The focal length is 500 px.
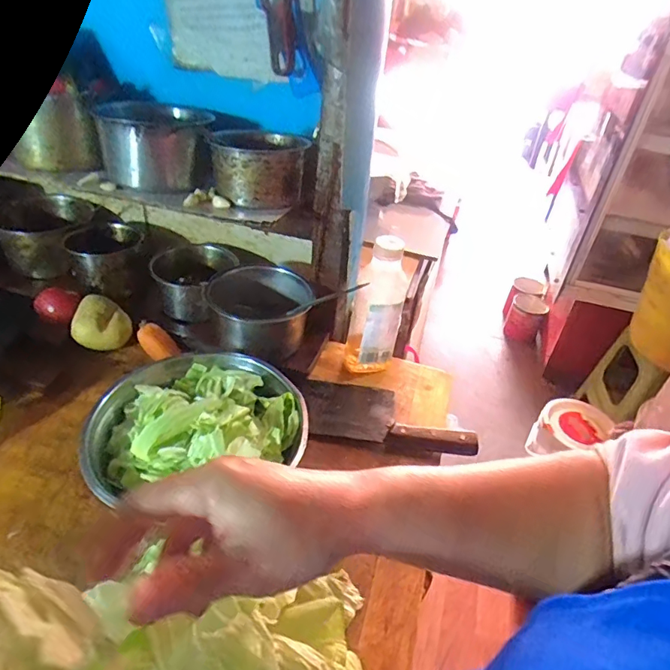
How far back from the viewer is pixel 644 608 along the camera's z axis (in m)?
0.194

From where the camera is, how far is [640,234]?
157.9cm

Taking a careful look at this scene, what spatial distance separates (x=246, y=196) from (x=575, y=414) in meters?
1.328

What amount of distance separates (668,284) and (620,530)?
134.3cm

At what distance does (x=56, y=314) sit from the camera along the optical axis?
0.706 metres

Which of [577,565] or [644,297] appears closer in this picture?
[577,565]

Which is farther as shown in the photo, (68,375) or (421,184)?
(421,184)

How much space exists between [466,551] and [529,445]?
146.5 centimetres

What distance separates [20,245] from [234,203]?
0.390 m

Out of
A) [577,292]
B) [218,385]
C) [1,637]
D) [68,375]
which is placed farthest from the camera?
[577,292]

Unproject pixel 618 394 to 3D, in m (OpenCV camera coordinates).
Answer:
(0.994, 0.209, 1.740)

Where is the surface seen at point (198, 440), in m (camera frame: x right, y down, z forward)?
(-0.141, 0.109, 0.514)

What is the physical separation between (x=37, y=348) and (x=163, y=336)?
16.7 centimetres

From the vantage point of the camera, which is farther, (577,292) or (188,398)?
(577,292)

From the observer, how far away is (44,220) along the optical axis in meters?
0.841

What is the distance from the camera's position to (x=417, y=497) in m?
0.275

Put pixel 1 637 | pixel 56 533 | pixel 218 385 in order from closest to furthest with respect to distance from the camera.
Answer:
pixel 1 637 → pixel 56 533 → pixel 218 385

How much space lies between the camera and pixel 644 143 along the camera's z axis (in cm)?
141.0

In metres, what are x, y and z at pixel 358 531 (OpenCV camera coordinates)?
(0.012, 0.101, 0.254)

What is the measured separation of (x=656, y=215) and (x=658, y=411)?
657 millimetres

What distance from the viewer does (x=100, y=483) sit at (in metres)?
0.497

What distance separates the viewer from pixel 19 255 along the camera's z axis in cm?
77.8

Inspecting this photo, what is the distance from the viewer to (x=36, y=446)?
0.583 meters
